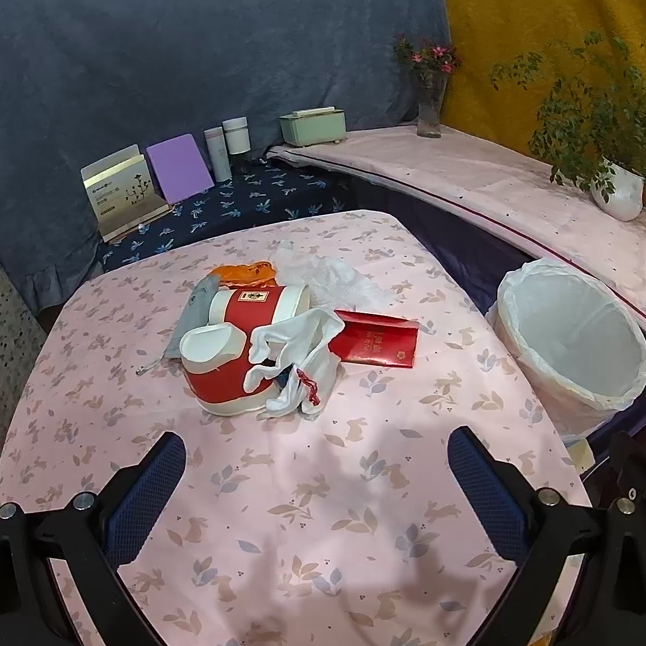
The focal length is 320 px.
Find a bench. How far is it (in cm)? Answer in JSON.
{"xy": [313, 520], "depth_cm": 22.1}
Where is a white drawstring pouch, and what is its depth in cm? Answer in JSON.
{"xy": [297, 358], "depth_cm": 25.6}
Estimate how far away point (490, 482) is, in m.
0.076
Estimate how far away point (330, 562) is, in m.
0.196
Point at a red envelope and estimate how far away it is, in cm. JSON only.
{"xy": [378, 340], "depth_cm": 32.5}
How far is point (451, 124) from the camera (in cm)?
104.1
